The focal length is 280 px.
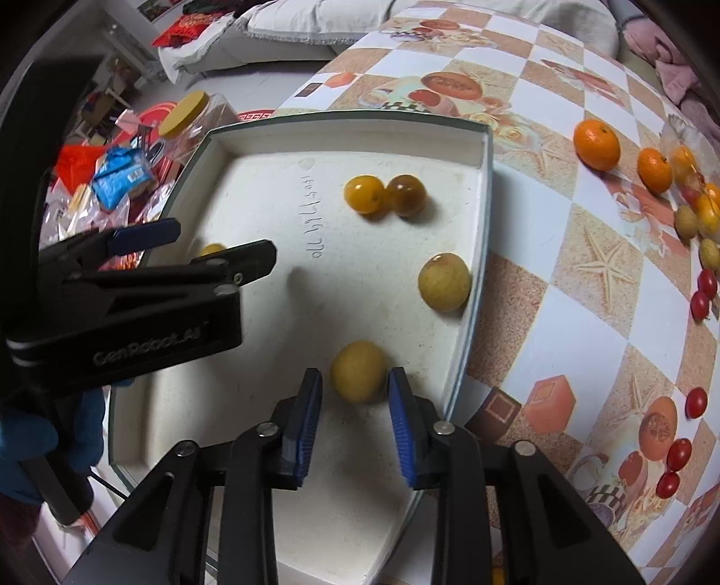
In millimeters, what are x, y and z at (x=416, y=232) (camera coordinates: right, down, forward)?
(34, -40, 144)

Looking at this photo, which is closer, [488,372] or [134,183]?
[488,372]

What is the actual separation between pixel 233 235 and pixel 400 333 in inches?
5.16

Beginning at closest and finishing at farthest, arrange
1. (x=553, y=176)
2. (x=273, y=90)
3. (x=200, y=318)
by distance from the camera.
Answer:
(x=200, y=318) < (x=553, y=176) < (x=273, y=90)

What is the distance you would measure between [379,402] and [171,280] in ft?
0.347

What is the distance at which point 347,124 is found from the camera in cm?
14.6

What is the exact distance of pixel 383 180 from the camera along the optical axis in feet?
0.512

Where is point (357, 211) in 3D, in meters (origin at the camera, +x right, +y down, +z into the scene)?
(0.002, -0.052, 0.144)

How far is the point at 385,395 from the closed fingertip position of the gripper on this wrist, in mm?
16

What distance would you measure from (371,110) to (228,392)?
19.0 cm

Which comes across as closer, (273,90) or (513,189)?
(513,189)

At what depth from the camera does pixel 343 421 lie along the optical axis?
0.433 ft

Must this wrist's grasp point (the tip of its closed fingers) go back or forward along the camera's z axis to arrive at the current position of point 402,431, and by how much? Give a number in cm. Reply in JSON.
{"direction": "back", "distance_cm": 4.8}

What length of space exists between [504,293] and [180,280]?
14.5cm

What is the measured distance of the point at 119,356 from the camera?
0.198 feet

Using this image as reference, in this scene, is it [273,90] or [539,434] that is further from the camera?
[273,90]

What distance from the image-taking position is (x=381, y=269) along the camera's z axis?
144 mm

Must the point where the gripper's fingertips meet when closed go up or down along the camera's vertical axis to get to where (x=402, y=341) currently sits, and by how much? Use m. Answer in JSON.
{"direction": "up", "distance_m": 0.020}

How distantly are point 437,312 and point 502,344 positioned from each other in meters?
0.038

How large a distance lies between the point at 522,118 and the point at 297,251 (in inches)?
7.74

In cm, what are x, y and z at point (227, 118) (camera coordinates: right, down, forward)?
(-22.5, -33.7, 37.3)

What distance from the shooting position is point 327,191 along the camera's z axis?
163 millimetres

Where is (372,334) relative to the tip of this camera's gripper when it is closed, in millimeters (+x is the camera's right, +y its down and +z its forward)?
(8, -23, 9)

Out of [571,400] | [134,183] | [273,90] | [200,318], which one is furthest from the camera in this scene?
[273,90]

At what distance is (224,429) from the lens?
5.77 inches

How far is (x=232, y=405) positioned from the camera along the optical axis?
14.9 cm

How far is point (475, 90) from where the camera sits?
0.160 meters
